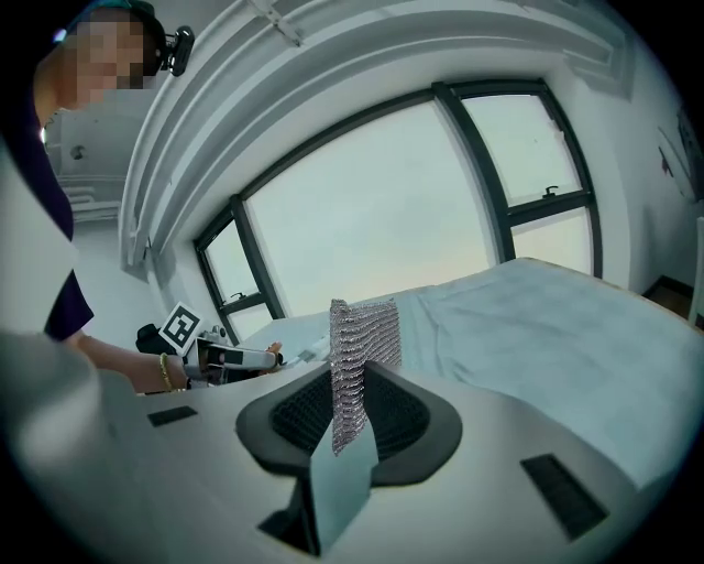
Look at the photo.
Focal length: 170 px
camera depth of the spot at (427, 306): 0.471 m
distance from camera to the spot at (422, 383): 0.069 m
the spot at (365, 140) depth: 0.862 m
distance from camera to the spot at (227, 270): 1.515 m
